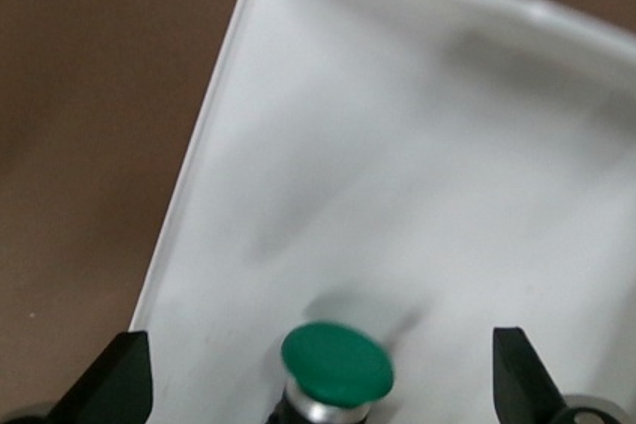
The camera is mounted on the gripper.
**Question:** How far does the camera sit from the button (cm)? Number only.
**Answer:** 19.5

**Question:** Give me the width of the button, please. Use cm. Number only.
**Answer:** 3.9

